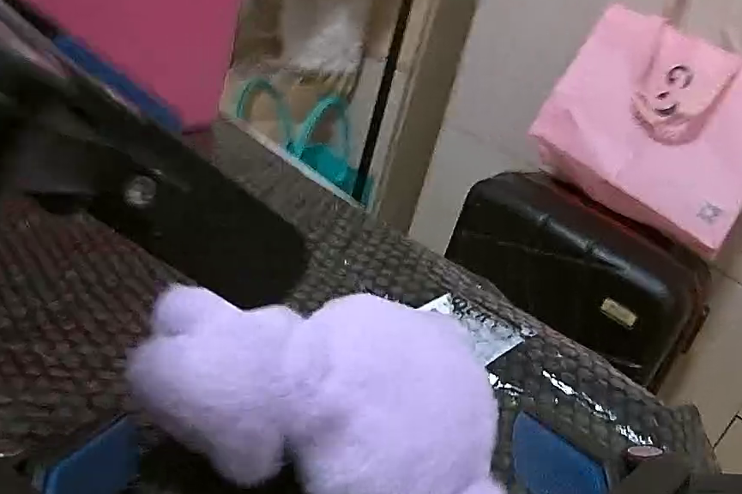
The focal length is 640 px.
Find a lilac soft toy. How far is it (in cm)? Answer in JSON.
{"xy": [373, 392], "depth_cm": 15.0}
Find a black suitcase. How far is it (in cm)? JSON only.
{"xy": [606, 280], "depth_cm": 74.5}
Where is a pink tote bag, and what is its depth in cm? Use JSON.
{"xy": [659, 121], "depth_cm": 74.7}
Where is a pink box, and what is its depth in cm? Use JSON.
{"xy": [153, 1], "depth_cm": 31.9}
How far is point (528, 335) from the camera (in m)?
0.251
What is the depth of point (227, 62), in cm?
38.1
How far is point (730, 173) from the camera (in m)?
0.680
